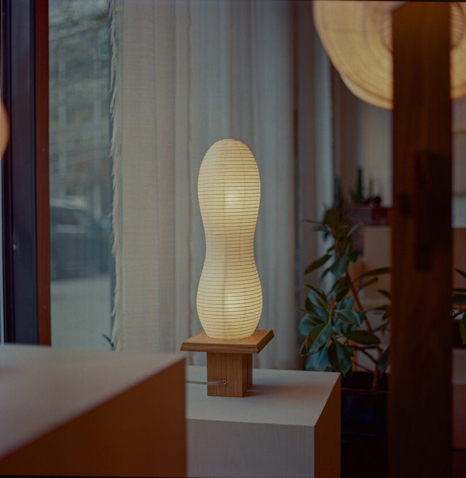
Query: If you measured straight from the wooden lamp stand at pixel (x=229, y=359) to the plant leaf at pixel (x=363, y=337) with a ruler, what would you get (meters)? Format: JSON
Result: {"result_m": 0.56}
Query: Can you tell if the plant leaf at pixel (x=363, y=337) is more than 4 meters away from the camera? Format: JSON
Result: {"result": false}
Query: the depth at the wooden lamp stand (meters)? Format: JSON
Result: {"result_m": 2.07}
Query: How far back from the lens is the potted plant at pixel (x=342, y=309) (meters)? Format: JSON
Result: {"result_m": 2.51}
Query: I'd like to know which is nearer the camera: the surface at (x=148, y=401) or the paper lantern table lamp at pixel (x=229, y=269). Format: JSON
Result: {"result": "surface at (x=148, y=401)"}
